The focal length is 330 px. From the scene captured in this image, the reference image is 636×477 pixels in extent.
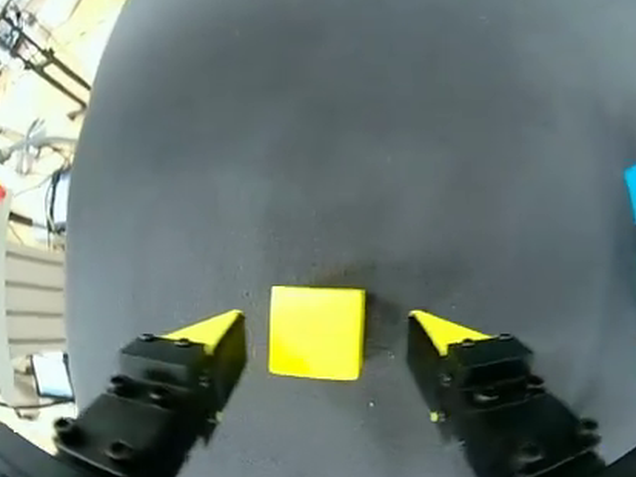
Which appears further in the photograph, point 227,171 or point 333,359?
point 227,171

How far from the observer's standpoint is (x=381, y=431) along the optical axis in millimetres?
119

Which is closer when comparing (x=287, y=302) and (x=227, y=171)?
(x=287, y=302)

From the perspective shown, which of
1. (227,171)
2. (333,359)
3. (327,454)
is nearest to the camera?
(333,359)

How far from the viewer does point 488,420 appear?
0.055 metres

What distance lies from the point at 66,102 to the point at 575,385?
2.064m

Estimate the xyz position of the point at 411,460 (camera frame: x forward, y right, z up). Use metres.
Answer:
(0.114, 0.038, -0.099)

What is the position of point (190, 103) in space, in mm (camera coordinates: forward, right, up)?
(160, -72, 73)

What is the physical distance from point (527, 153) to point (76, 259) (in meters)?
0.256

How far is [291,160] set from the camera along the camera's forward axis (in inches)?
5.65

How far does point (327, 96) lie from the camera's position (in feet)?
0.476

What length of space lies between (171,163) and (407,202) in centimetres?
12.0

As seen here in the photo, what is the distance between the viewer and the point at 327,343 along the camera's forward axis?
0.326ft

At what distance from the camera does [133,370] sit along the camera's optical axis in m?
0.069

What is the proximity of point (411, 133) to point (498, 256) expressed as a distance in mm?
66

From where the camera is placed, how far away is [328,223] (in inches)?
5.37

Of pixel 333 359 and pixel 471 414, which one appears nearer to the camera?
pixel 471 414

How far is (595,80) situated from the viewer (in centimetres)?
11.8

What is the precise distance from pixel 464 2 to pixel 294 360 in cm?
20.3

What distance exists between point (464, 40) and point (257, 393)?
201mm

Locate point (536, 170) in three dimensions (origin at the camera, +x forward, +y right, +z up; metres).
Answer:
(0.121, 0.099, 0.029)

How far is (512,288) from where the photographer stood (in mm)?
118

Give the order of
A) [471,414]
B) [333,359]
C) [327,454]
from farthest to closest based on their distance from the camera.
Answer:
[327,454], [333,359], [471,414]
